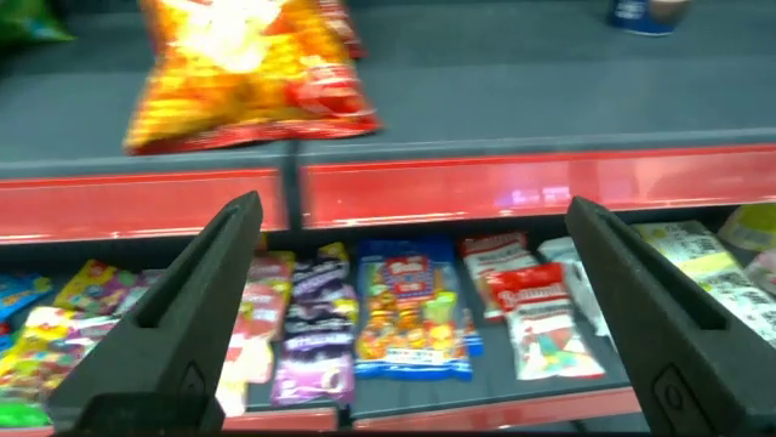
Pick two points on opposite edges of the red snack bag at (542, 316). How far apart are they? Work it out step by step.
Physical size ≈ 16.5 cm
Opposite edges: (527, 268), (561, 376)
Apparent size = √((561 - 527)² + (376 - 268)²) = 113 px
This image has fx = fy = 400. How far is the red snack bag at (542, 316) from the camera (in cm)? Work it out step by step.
Depth = focal length × physical size / apparent size = 400 × 16.5 / 113 = 58.4 cm
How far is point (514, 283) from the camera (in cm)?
63.4
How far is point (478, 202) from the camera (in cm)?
25.4
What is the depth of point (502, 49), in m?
0.366
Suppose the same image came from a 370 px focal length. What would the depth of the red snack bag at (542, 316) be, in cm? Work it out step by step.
Depth = focal length × physical size / apparent size = 370 × 16.5 / 113 = 54.0 cm
